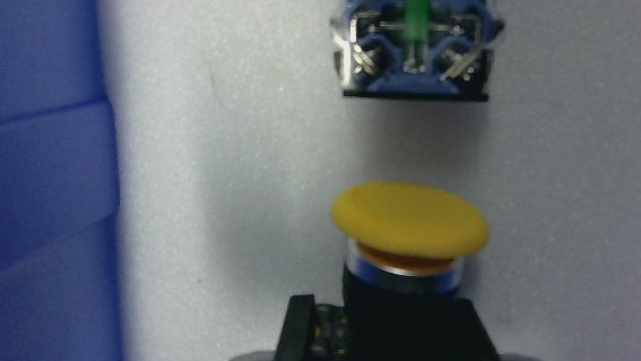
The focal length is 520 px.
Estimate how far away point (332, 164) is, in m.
0.16
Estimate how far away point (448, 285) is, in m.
0.13
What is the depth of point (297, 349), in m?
0.12
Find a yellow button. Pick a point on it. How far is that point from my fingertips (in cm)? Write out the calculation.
Where the fingertips would meet: pixel (387, 327), depth: about 16.0 cm
Yellow button: pixel (415, 221), depth: about 13.3 cm
Forward = object depth - fingertip depth = 13.3 - 16.0 = -2.7 cm
Right of the fingertips: about 0.5 cm
Down from the fingertips: about -3.7 cm
Distance = sqrt(forward^2 + right^2 + down^2) = sqrt((-2.7)^2 + 0.5^2 + (-3.7)^2) = 4.6 cm
